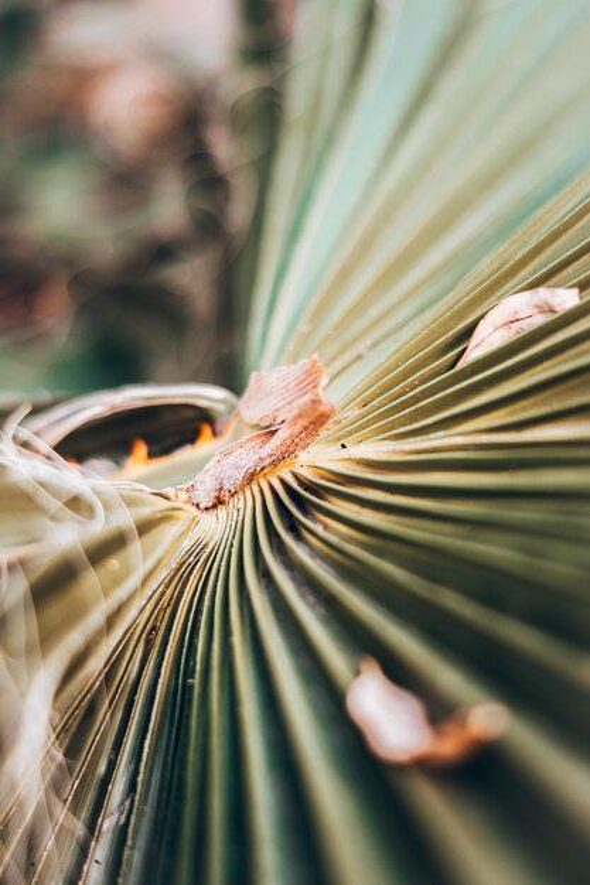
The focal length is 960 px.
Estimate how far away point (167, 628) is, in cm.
34.3
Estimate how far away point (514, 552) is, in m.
0.285
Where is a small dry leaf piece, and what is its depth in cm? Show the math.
Location: (413, 725)
Edges: (347, 703), (495, 740)
Apparent span = sqrt((495 - 347)^2 + (740 - 703)^2) = 153 px
Real span ≈ 4.2 cm
Depth = focal length * real span / apparent span = 960 * 4.2 / 153 = 26.4 cm
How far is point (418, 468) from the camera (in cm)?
33.1
